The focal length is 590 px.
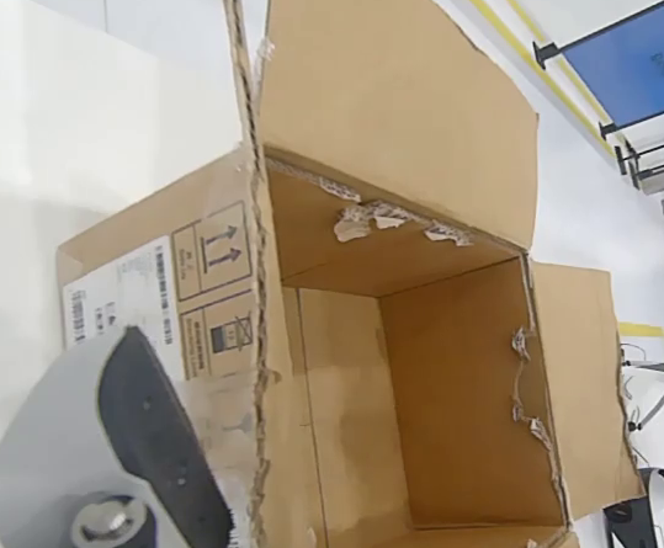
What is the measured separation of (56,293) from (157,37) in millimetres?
1068

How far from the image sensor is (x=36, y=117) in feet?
1.25

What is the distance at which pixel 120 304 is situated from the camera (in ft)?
1.03

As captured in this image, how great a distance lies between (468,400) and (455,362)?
1.38 inches

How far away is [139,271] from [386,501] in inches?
12.14

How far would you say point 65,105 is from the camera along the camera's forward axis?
1.301 ft

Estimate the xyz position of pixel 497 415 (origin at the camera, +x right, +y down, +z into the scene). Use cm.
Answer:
(13.5, 11.6, 46.6)

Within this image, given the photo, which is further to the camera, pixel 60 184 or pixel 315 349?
pixel 315 349

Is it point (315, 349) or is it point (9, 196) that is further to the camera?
point (315, 349)

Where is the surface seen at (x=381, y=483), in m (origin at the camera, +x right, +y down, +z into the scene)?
(0.041, 0.182, 0.498)

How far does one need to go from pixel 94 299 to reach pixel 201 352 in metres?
0.10

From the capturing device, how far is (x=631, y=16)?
319.3cm

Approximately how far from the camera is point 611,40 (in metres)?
3.41

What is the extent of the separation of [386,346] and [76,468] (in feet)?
1.56

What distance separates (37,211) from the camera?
1.195 ft

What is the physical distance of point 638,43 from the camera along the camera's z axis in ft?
11.24

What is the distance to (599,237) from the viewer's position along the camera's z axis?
12.547 feet

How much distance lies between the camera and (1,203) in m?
0.35

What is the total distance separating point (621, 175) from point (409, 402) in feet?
15.98

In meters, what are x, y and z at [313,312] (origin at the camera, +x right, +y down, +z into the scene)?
(-0.014, 0.031, 0.490)
